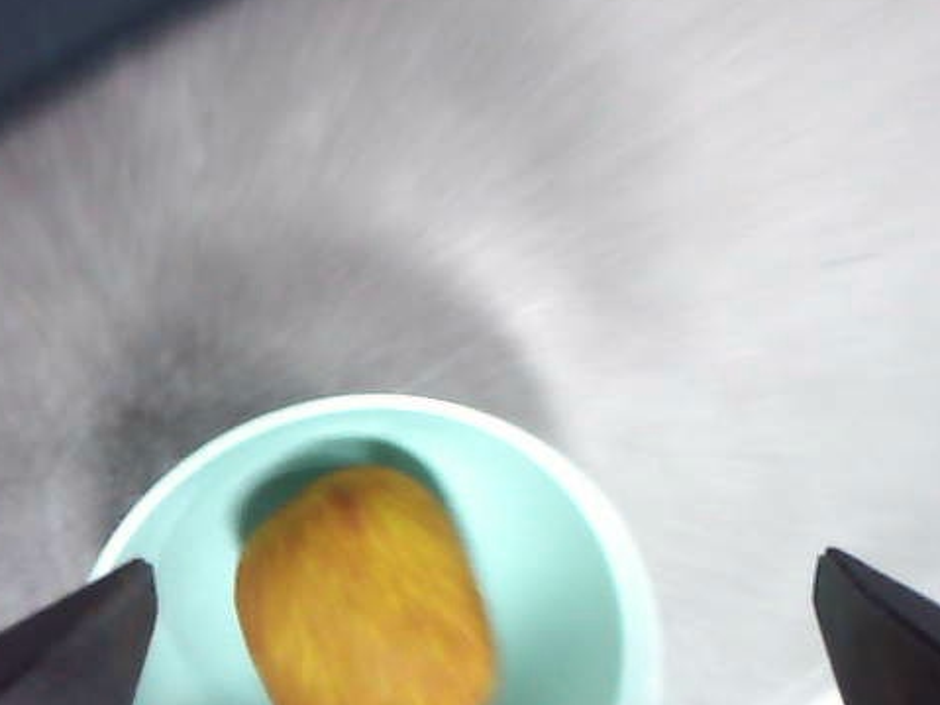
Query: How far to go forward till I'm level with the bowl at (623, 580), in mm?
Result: 77 mm
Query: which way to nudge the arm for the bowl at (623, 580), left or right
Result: right
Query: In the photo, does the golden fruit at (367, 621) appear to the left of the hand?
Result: yes
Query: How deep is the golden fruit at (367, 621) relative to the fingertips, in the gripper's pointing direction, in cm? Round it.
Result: 7 cm
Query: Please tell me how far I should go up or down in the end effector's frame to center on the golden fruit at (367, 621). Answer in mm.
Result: 56 mm down
